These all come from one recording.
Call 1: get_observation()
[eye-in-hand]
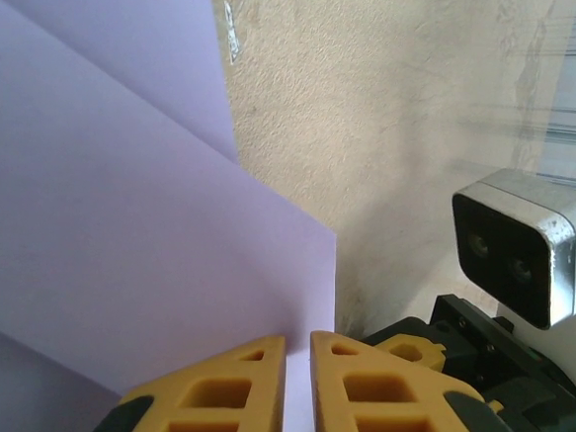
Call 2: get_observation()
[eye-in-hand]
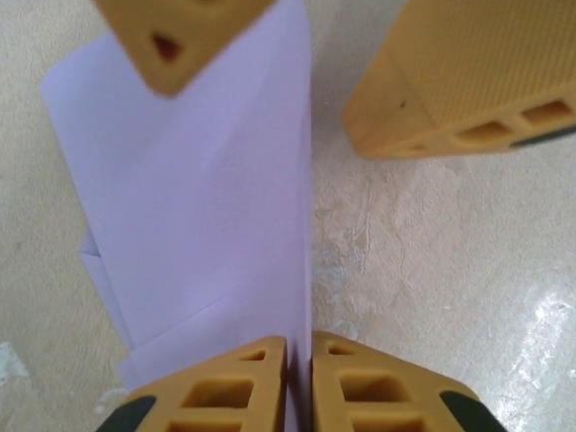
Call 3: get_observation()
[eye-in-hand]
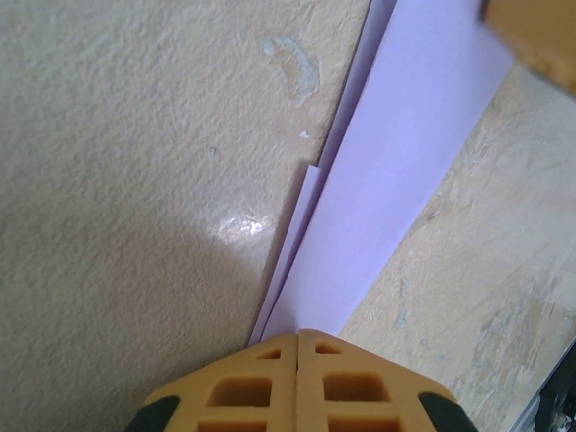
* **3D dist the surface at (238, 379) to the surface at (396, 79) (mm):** 74
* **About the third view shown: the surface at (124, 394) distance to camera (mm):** 70
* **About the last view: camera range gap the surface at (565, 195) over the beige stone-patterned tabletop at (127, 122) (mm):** 143
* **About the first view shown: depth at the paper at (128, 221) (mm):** 70
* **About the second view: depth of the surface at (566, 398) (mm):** 110
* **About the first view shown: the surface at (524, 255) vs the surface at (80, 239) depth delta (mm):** 55
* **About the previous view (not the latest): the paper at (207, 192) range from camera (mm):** 131
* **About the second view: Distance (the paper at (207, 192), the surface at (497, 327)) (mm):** 101
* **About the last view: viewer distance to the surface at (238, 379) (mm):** 72
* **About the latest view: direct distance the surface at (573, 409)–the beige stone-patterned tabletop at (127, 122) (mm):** 424
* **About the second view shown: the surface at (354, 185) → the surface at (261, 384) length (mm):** 79
